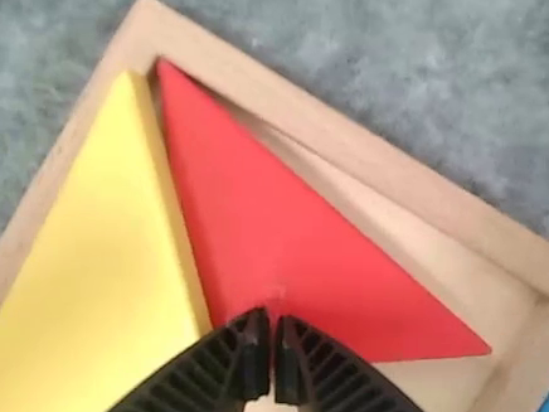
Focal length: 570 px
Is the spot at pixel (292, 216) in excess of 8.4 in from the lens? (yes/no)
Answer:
no
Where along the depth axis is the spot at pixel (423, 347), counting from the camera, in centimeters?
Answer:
approximately 12.6 cm
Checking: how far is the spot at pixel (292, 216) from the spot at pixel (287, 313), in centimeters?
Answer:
approximately 2.2 cm
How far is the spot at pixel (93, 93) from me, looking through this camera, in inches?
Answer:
approximately 5.0 in
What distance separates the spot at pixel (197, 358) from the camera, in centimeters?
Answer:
approximately 10.5 cm
